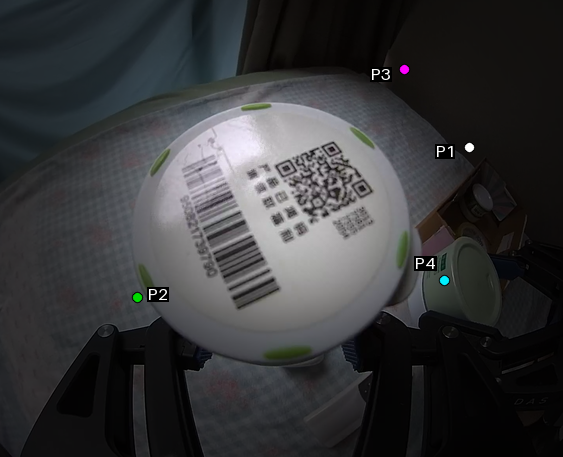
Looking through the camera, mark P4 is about 12.1 cm away.
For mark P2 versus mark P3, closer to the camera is mark P2.
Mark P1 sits 63.7 cm from the camera.
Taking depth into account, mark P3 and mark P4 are 94.4 cm apart.
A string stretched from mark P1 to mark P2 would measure 101.5 cm.
